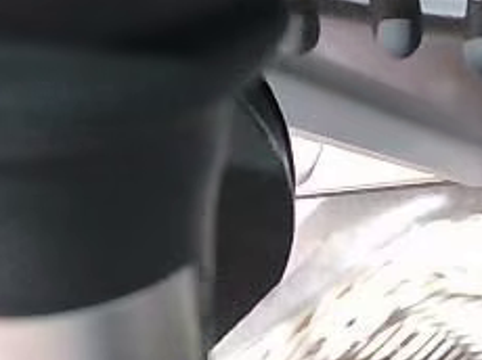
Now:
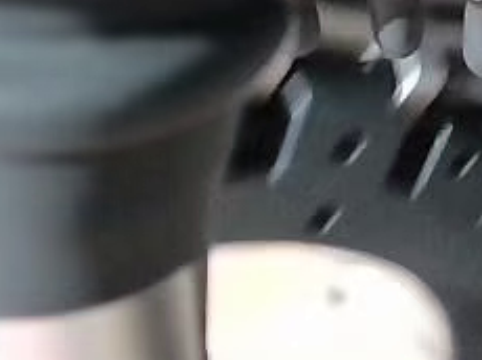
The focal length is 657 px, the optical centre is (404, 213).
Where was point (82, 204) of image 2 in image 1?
on the gripper
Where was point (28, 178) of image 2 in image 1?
on the gripper
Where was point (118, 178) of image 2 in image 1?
on the gripper
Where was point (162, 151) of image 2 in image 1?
on the gripper
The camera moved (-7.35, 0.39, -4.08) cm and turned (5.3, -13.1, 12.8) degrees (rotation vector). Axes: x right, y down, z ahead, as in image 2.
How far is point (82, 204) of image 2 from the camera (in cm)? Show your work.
In image 1: it moves with the camera, so can't triangulate
Estimated depth ≈ 6.0 cm
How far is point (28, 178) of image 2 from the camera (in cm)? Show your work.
In image 1: it moves with the camera, so can't triangulate
Estimated depth ≈ 5.7 cm
